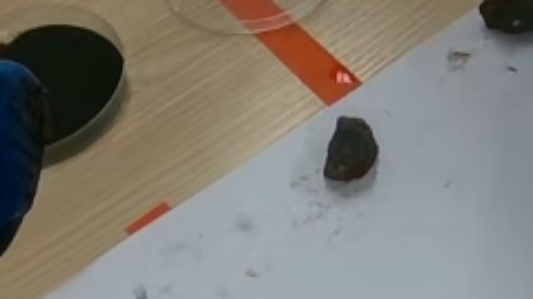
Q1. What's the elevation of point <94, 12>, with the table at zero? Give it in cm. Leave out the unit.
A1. 0.0

